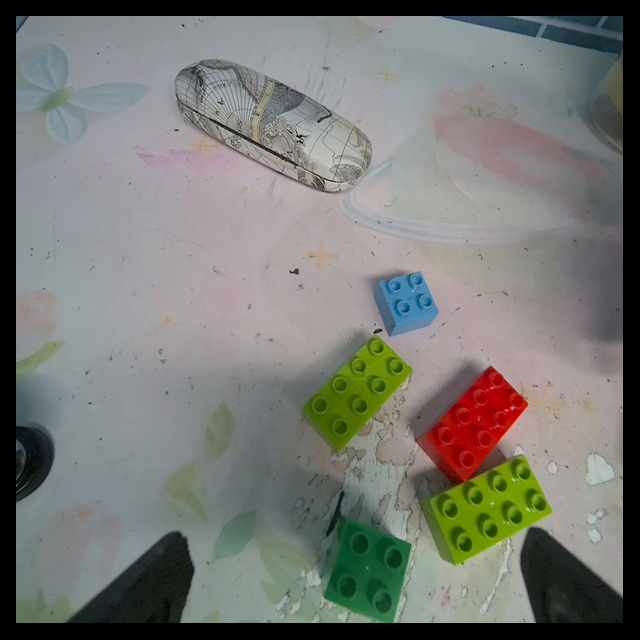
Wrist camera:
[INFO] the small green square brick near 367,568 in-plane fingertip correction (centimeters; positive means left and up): (-0.6, -6.3)
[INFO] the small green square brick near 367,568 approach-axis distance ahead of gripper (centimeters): 2.9
